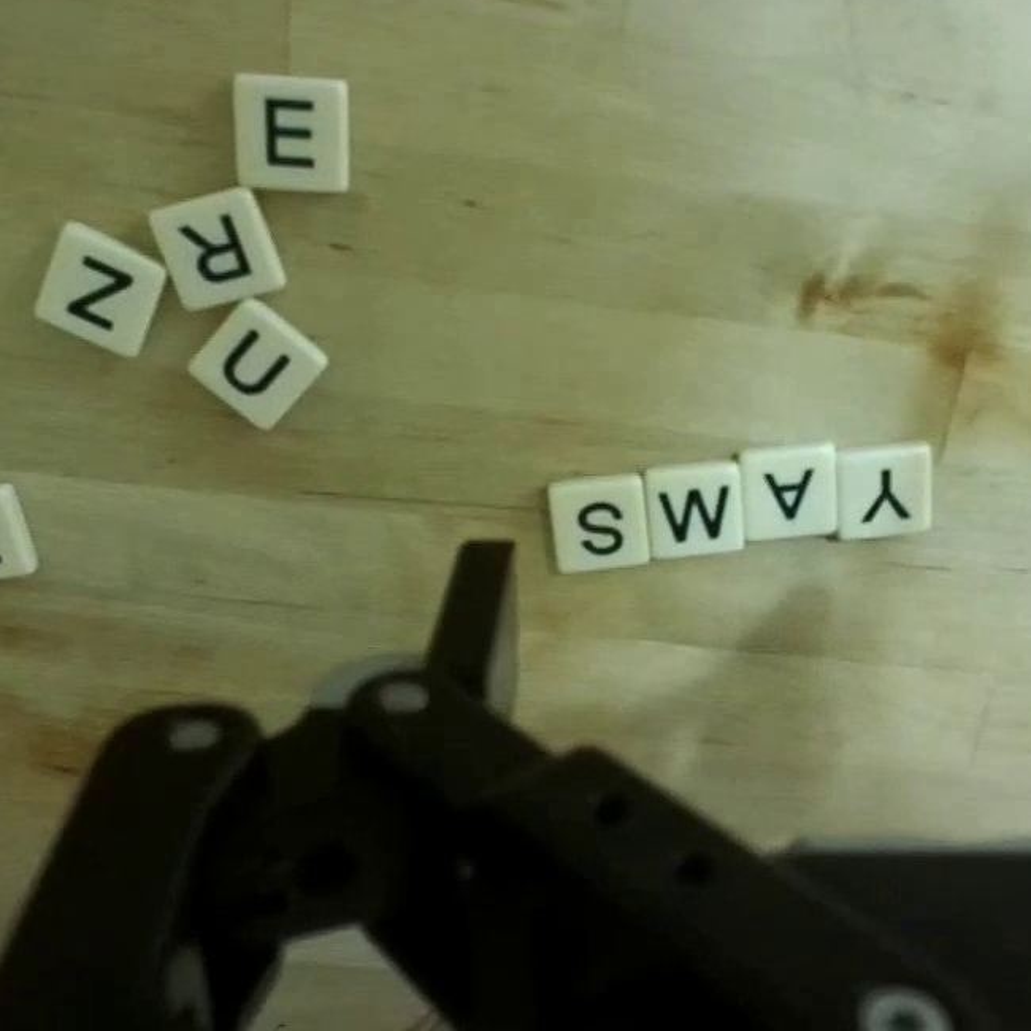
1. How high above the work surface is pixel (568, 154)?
It's 0.0 inches up.
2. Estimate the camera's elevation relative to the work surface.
It's 8.3 inches up.
